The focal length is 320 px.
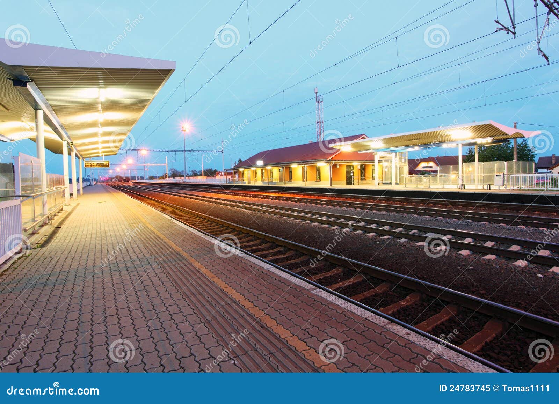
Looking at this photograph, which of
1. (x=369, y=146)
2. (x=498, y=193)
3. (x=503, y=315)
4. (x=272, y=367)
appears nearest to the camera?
(x=272, y=367)

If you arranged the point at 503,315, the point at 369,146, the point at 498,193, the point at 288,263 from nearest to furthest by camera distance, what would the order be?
the point at 503,315 < the point at 288,263 < the point at 498,193 < the point at 369,146

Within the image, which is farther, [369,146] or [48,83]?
[369,146]

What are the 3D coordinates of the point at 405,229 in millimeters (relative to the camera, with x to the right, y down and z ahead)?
(3783, 816, 9727)

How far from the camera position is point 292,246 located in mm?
7840

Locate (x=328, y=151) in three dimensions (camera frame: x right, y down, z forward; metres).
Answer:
(5.90, -6.05, 38.75)

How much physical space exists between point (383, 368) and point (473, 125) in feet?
69.8

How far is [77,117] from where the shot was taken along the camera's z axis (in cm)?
1784

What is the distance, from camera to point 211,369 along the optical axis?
3.01 m

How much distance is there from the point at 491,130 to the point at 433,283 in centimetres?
1992

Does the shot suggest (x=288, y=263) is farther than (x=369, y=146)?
No

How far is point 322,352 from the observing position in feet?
10.7

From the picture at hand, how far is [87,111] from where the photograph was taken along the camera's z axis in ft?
54.1

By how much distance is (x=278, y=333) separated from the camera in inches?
144

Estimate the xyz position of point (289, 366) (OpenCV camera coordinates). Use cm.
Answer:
(10, 153, 303)

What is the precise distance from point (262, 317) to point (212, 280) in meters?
1.74

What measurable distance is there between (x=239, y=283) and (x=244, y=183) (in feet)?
161

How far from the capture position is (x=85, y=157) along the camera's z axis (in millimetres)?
54125

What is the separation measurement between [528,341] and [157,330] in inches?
164

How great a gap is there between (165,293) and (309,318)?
7.81ft

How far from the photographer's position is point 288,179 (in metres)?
44.5

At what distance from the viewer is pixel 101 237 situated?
10.2m

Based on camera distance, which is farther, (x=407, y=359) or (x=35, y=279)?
(x=35, y=279)
